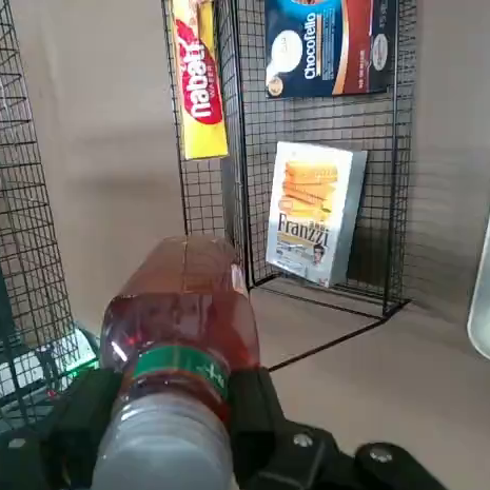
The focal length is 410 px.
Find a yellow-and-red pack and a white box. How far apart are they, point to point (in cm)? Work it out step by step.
Yellow-and-red pack: at (199, 79), depth ≈ 32.3 cm
White box: at (315, 211), depth ≈ 46.6 cm
Gap in the image plane ≈ 15.9 cm
Depth gap = 46.6 − 32.3 = 14.3 cm
Total distance = √(gap in the image plane² + depth gap²) = √(15.9² + 14.3²) = 21.4 cm
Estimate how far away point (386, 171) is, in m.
0.44
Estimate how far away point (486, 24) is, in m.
0.35
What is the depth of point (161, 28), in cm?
64.5
